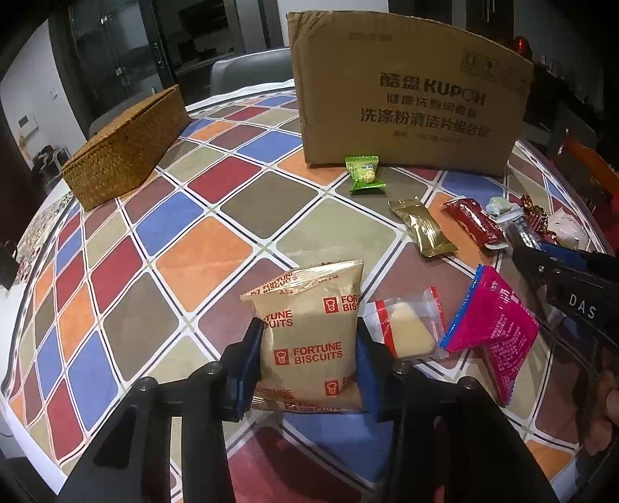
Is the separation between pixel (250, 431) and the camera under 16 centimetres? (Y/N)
Y
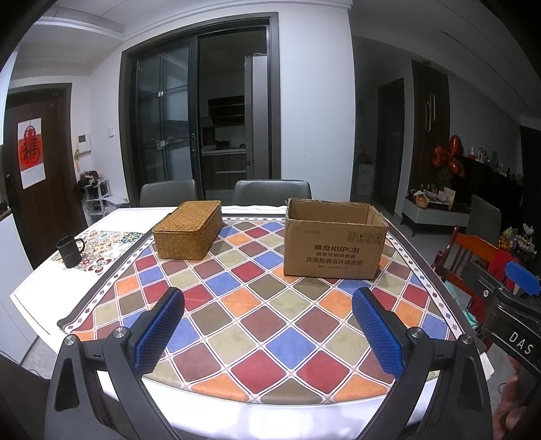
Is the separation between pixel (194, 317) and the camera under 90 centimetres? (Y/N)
Y
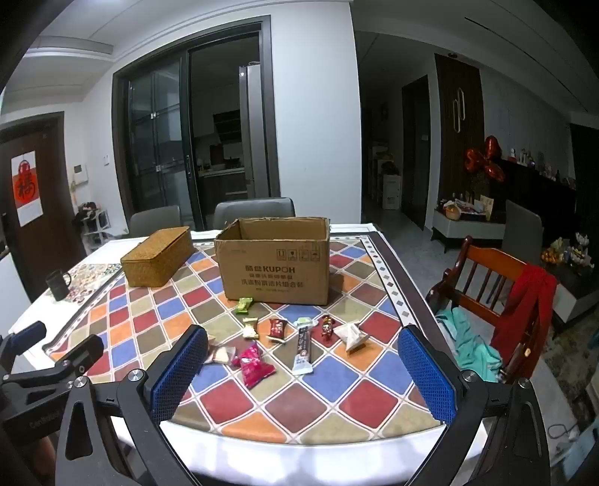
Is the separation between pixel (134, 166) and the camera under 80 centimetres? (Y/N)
N
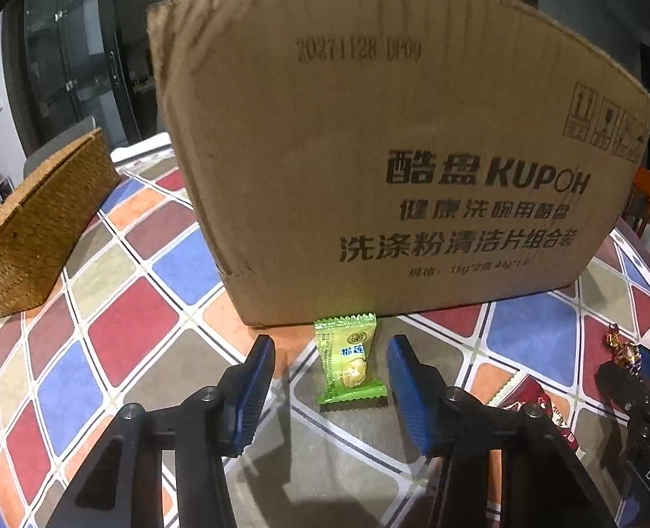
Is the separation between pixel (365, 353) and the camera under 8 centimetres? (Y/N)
N
